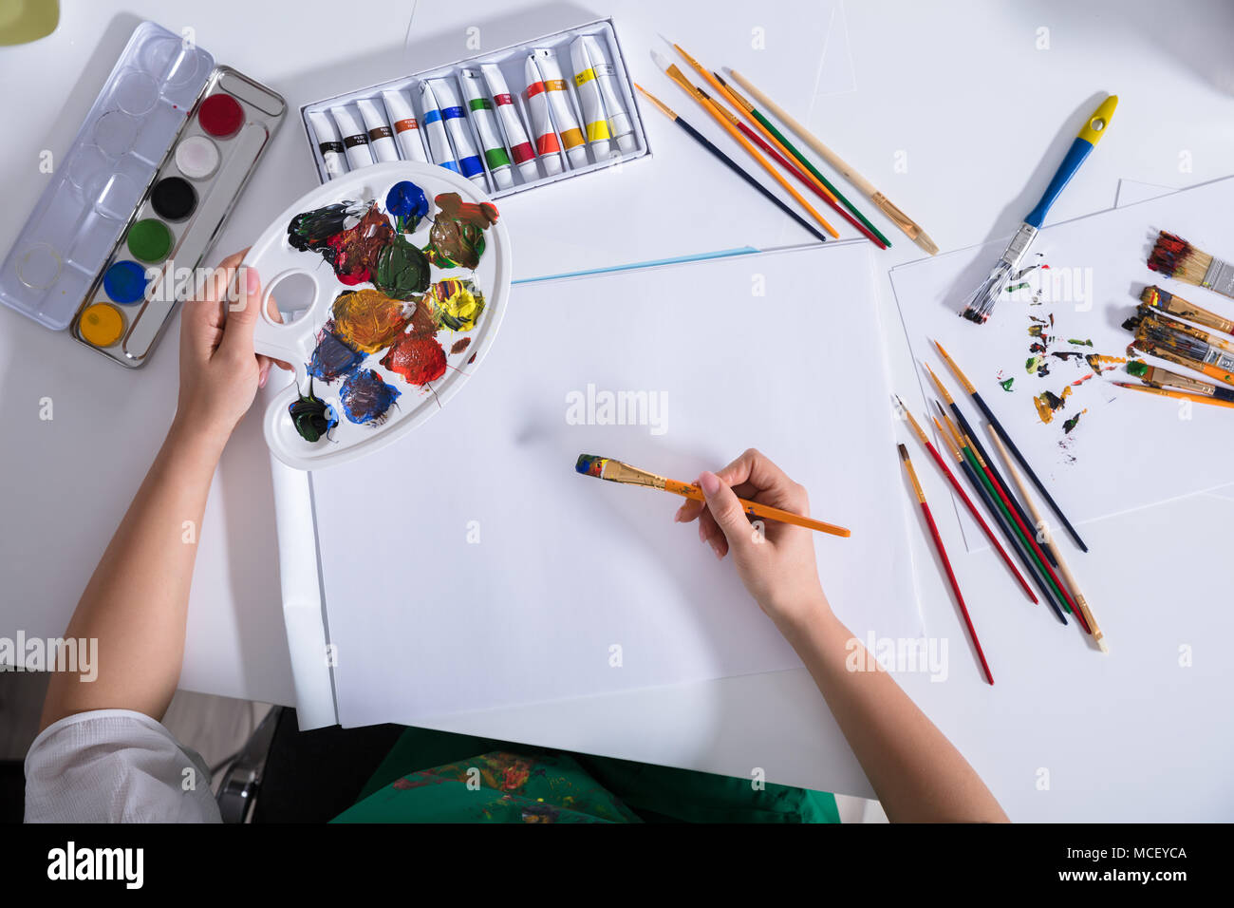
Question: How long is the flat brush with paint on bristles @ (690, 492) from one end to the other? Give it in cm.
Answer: I'd put the flat brush with paint on bristles @ (690, 492) at 18.0 centimetres.

